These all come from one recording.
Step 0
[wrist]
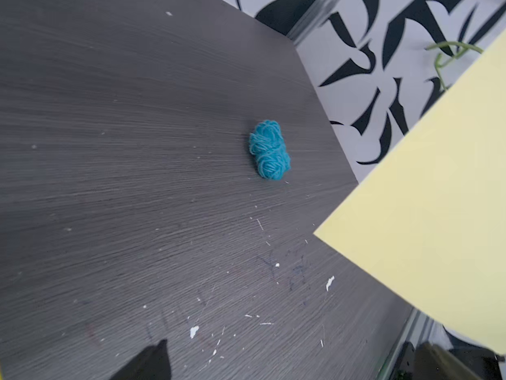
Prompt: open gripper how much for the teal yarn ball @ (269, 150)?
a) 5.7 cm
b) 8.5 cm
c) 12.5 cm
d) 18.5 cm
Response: a

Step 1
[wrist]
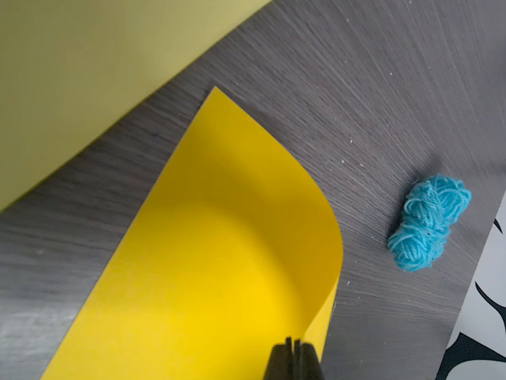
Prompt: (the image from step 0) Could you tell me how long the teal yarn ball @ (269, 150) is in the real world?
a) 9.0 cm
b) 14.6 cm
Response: a

